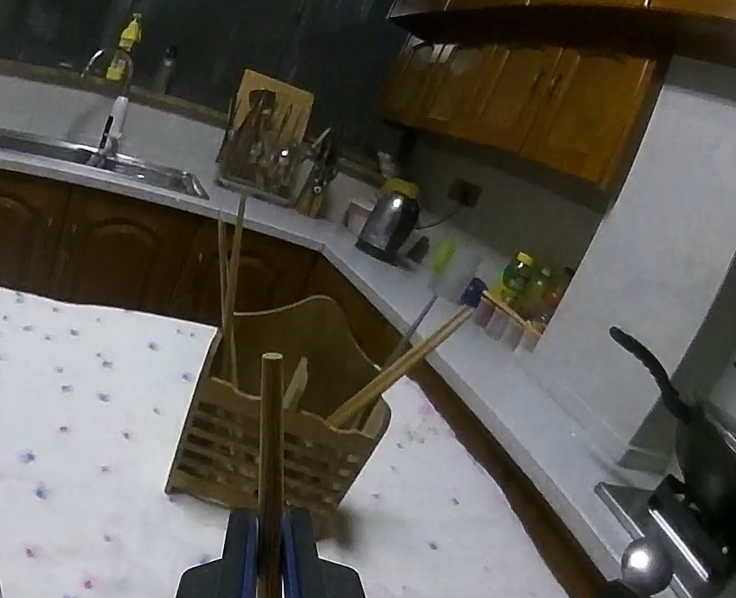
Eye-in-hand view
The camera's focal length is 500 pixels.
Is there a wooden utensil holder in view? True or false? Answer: true
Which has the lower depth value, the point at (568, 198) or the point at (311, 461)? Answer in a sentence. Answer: The closer one is the point at (311, 461).
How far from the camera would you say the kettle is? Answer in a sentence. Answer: It's 167 cm away.
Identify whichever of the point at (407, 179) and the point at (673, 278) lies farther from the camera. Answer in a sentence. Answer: The point at (407, 179) is the more distant one.
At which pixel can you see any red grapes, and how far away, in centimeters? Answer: This photo doesn't show any red grapes.
